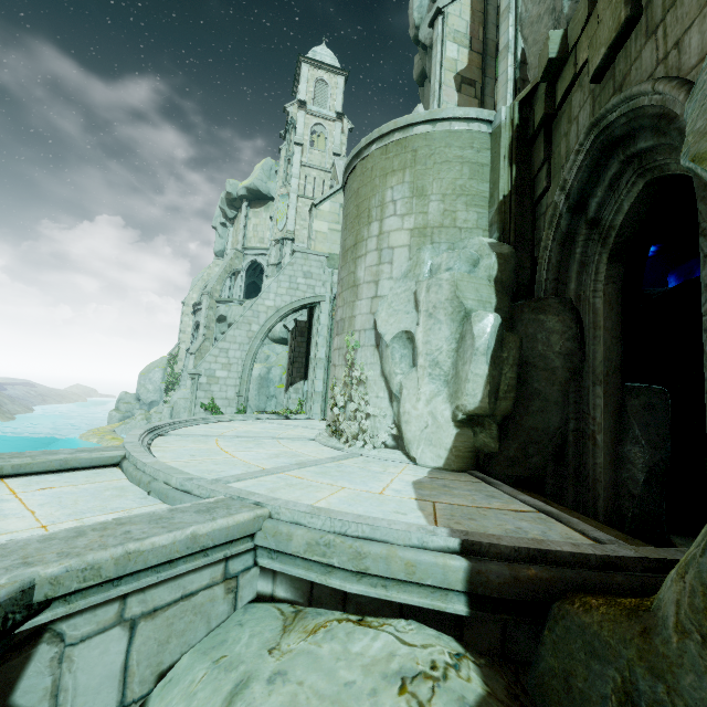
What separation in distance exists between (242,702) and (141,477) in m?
3.16

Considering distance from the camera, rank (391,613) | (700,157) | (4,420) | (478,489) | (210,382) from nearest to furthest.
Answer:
1. (700,157)
2. (391,613)
3. (478,489)
4. (210,382)
5. (4,420)

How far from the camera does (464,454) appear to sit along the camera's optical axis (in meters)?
6.59

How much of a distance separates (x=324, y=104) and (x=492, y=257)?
42007 mm

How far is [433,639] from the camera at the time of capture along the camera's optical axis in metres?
2.73

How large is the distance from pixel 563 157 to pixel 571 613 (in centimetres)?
703

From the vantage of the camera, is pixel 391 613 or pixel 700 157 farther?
pixel 391 613

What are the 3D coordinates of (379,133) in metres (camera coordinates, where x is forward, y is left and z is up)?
(8.80, -0.65, 5.48)

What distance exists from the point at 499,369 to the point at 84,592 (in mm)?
6064

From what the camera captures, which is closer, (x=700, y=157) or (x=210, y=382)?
(x=700, y=157)

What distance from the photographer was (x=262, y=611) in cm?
320

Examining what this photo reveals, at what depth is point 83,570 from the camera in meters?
2.27

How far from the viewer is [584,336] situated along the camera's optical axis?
6312 mm

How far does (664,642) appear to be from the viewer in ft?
6.79

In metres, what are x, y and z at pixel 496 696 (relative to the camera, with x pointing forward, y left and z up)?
(2.39, -0.97, -2.32)

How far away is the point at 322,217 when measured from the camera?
54.8 feet

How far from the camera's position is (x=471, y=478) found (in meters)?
6.13

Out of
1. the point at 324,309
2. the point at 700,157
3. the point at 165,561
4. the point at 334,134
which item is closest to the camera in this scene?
the point at 700,157

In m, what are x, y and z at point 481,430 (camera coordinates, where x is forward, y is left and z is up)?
(6.54, -2.36, -1.42)

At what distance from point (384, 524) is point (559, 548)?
4.72 feet

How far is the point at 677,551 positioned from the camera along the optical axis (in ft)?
9.92

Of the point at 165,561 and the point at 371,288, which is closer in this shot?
the point at 165,561

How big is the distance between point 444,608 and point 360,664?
0.81m
